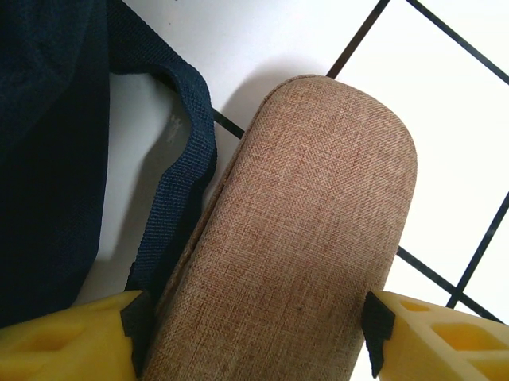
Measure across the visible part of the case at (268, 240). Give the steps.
Real size ~ 6.0 cm
Endpoints: (203, 217), (384, 283)
Size in pixels = sqrt((384 - 203)**2 + (283 - 217)**2) = 193 px
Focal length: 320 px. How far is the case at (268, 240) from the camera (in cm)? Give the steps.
Distance = focal length * real size / size in pixels = 320 * 6.0 / 193 = 9.9 cm
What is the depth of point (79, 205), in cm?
10.6
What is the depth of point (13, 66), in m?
0.05
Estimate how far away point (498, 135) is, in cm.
14.5
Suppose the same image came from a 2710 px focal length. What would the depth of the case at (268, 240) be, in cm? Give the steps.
Distance = focal length * real size / size in pixels = 2710 * 6.0 / 193 = 84.2 cm
